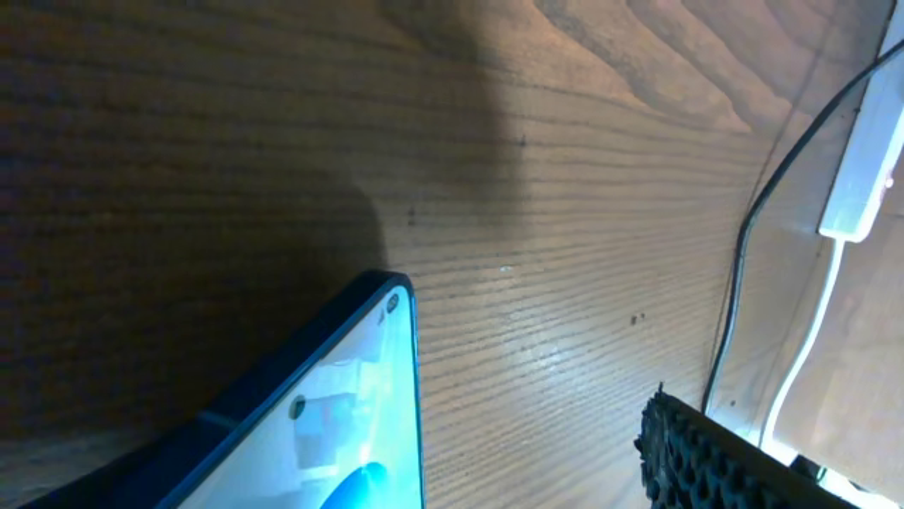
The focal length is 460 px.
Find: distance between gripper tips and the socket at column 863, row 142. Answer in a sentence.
Distance from the claw tips to the socket at column 863, row 142 is estimated at 410 mm.
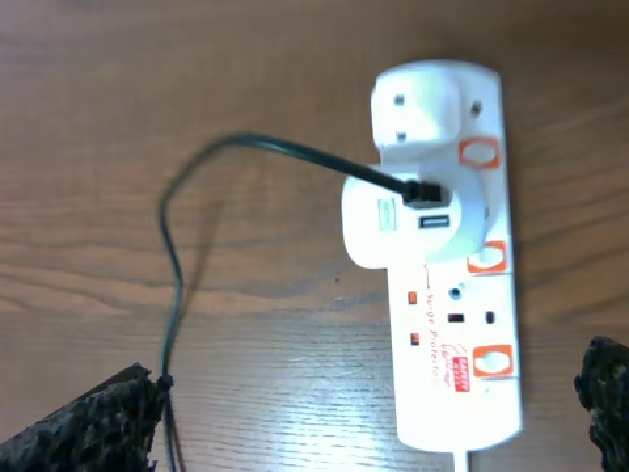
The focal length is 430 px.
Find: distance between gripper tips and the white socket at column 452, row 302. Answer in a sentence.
Distance from the claw tips to the white socket at column 452, row 302 is estimated at 141 mm.
